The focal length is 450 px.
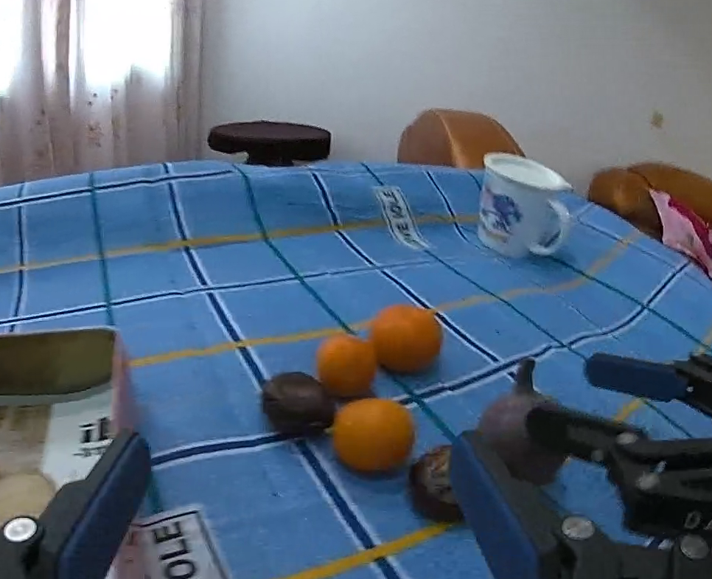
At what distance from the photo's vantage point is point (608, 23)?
2093mm

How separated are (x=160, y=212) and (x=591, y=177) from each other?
2810mm

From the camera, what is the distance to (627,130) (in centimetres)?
238.2

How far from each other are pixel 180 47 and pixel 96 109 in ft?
2.561

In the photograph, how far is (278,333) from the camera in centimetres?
29.7

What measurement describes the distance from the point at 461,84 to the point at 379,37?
52.9cm

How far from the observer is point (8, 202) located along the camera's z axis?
0.332m

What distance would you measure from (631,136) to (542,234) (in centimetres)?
265.4

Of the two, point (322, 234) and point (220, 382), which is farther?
point (322, 234)

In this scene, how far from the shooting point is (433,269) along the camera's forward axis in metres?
0.423

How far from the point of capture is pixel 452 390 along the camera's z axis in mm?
270

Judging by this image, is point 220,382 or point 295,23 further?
point 295,23

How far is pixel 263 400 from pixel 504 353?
0.180 m

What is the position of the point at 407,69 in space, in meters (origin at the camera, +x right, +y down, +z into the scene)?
(0.322, -1.237, 2.324)

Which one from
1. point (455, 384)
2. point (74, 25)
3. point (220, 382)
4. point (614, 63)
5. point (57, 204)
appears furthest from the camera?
point (614, 63)

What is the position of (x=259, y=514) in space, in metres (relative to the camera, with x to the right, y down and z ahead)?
(-0.040, 0.097, 0.174)

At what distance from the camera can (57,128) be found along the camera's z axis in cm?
116.9

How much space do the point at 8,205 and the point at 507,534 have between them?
1.505 ft

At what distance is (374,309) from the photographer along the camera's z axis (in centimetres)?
34.4

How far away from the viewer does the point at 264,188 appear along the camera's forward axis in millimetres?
441

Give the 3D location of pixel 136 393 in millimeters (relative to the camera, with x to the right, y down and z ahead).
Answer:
(-122, 58, 226)

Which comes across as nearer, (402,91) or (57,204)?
(57,204)

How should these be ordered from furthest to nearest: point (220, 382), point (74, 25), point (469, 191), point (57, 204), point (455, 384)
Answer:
point (74, 25), point (469, 191), point (57, 204), point (455, 384), point (220, 382)
